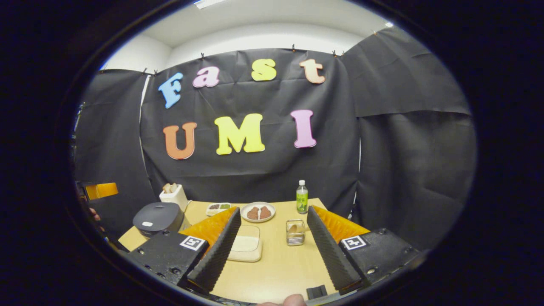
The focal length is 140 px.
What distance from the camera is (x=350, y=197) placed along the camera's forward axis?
1040mm

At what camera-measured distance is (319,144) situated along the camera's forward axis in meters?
1.011

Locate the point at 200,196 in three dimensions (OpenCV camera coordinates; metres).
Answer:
(-0.587, 0.382, 0.964)

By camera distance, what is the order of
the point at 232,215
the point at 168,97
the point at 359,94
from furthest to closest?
the point at 359,94
the point at 168,97
the point at 232,215

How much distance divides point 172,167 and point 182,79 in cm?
84.0

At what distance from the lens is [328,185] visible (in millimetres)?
1035

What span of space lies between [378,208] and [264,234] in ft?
2.910

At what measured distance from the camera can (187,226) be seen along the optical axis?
0.421 metres

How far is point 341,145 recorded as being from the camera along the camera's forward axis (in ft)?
3.285

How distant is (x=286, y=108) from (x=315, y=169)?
58.6 cm

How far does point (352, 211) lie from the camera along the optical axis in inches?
41.83

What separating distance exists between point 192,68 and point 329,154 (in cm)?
144.8

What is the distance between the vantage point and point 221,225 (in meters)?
0.097

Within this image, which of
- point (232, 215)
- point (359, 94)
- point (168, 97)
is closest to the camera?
point (232, 215)

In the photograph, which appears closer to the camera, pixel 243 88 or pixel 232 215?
pixel 232 215

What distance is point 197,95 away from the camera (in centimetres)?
87.2

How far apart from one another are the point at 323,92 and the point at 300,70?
0.303m

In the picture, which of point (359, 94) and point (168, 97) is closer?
point (168, 97)

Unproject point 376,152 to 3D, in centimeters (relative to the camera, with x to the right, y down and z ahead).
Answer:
(77.9, -2.5, 80.0)

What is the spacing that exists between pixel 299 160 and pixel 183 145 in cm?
90.4

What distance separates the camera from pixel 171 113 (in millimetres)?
802

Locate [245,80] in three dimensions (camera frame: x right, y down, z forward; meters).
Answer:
(-0.215, -0.689, 0.934)

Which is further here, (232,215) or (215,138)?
(215,138)
